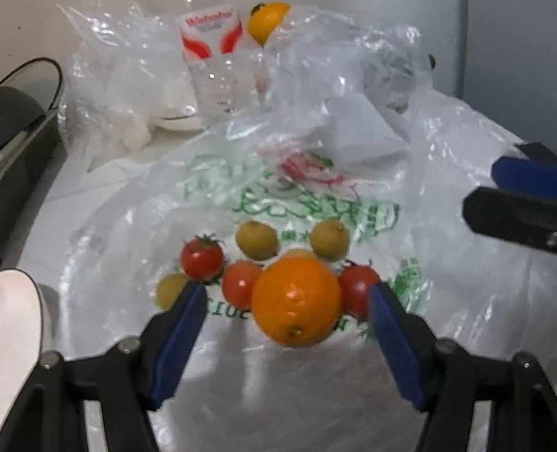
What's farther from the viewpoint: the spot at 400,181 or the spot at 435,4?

the spot at 435,4

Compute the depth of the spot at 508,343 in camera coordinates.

11.7 cm

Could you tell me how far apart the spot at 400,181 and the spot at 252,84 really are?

15.9 cm

